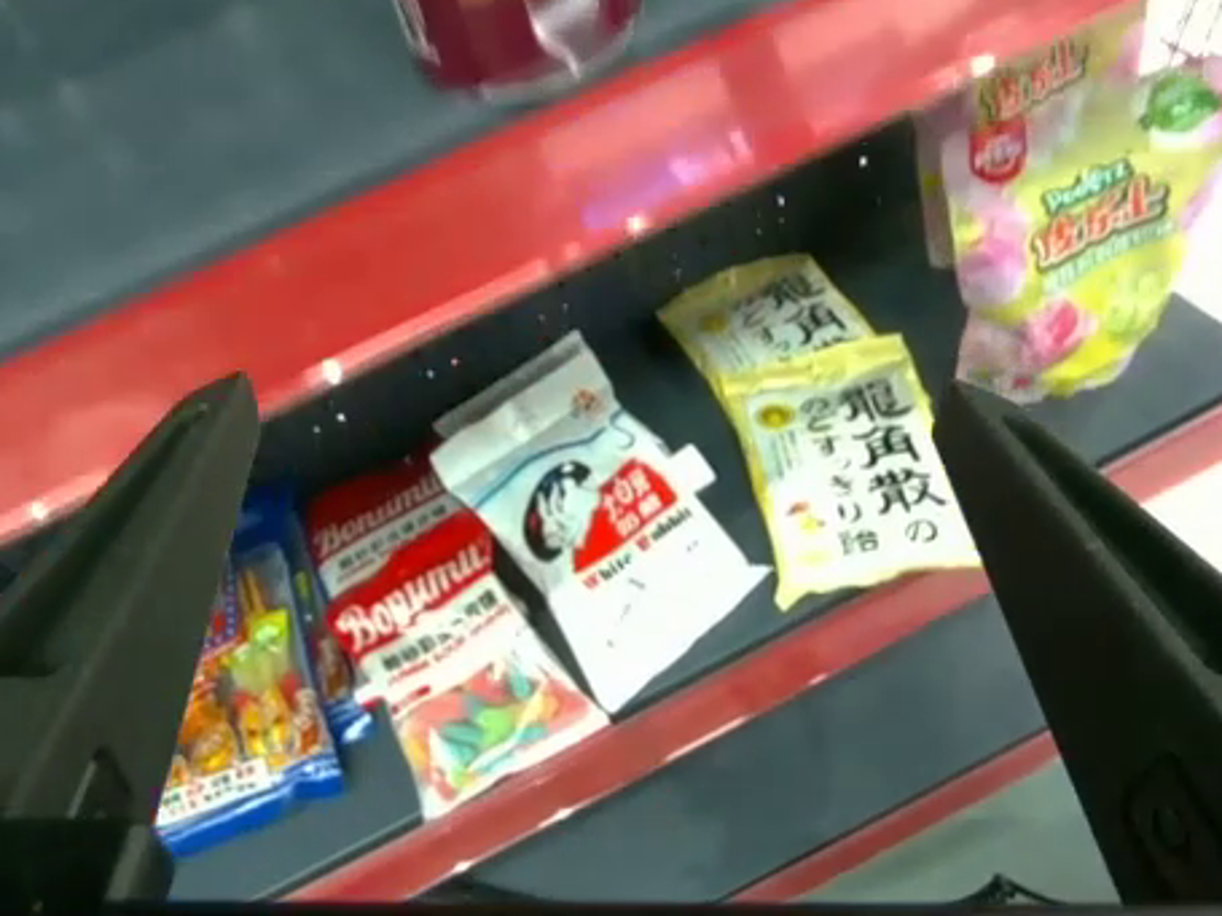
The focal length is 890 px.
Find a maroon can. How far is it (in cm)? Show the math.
Location: (517, 14)
Edge pixels: (404, 24), (632, 24)
Size in pixels = 632 - 404 = 228 px
Real size ≈ 5.8 cm
Distance from the camera = focal length · real size / size in pixels = 890 · 5.8 / 228 = 22.6 cm
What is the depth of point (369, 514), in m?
0.669
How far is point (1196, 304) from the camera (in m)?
0.635
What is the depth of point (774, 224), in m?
0.715
